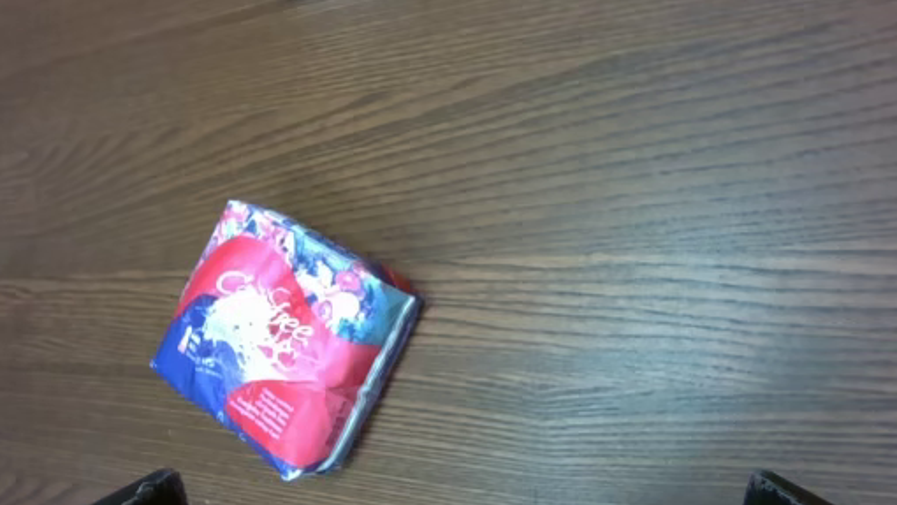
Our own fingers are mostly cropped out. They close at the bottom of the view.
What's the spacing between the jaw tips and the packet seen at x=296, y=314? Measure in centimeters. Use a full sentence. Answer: The separation between the fingertips and the packet seen at x=296, y=314 measures 23.6 centimetres.
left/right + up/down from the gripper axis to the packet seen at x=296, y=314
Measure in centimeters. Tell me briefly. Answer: Go 9.1 centimetres left and 6.9 centimetres down.
